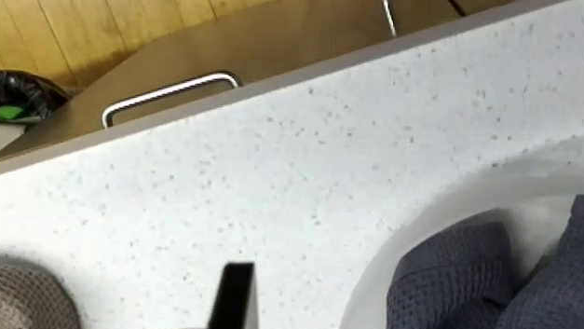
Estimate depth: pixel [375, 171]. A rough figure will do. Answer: approximately 0.37 metres
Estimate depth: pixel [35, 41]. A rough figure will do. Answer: approximately 1.26 metres
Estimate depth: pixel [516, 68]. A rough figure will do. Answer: approximately 0.34 metres
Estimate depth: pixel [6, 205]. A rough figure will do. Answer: approximately 0.40 metres
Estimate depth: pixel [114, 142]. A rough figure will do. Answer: approximately 0.38 metres
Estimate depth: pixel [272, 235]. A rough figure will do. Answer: approximately 0.39 metres
